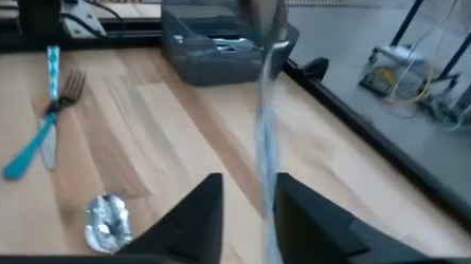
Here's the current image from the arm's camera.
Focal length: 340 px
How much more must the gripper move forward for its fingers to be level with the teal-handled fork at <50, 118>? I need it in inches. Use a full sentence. Measured along the approach axis, the fingertips are short of the teal-handled fork at <50, 118> by 10.4 inches.
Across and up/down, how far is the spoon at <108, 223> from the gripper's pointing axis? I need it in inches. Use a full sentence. To line the gripper up with the spoon at <108, 223> in its own frame, it should move 4.0 inches left and 4.6 inches down.
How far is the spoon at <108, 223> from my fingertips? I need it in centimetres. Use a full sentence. From the end effector fingertips to the spoon at <108, 223> it is 20.9 centimetres.
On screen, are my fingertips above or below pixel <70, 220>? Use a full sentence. In the camera image, the fingertips are above pixel <70, 220>.
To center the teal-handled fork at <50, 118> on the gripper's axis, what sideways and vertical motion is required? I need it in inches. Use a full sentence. Aligning the claw with the teal-handled fork at <50, 118> in the tool frame takes 7.9 inches left and 2.7 inches down.
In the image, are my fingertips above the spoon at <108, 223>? Yes.
